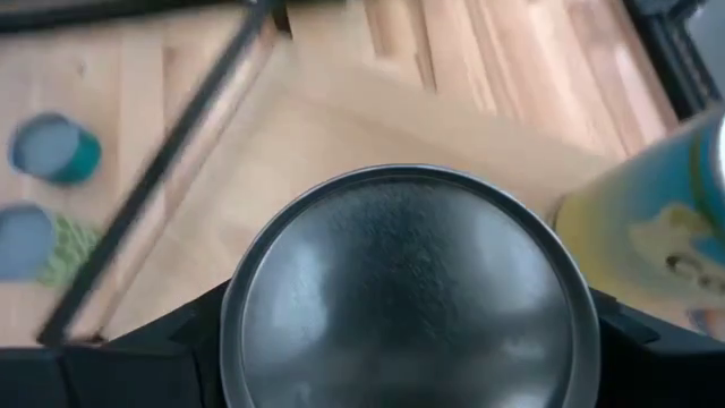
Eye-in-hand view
1. i need the depth for the yellow-and-blue can at (656, 245)
No need to be exact.
0.13 meters
2. Is point (317, 112) further away from the camera than point (532, 66)? (Y/N)
N
3. How far is point (218, 210) from where the picture was taken? No need to be exact.
0.21 meters
4. Work out whether point (449, 332) or point (474, 56) is the more distant one.
Point (474, 56)
